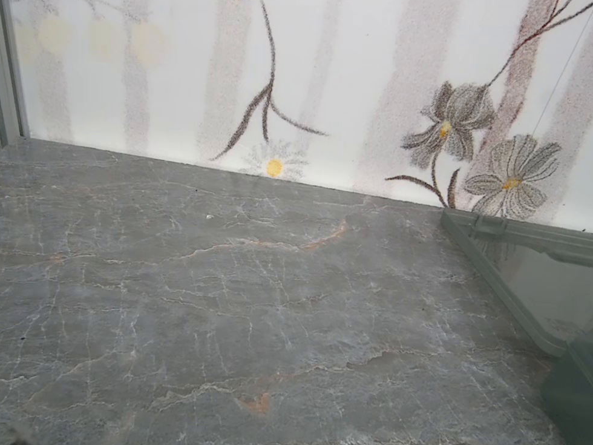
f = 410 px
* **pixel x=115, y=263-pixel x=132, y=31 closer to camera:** pixel x=115, y=263
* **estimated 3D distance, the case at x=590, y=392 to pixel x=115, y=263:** 31 centimetres
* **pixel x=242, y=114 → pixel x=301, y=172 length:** 10 centimetres
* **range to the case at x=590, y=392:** 25 centimetres
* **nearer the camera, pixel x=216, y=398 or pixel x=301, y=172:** pixel x=216, y=398
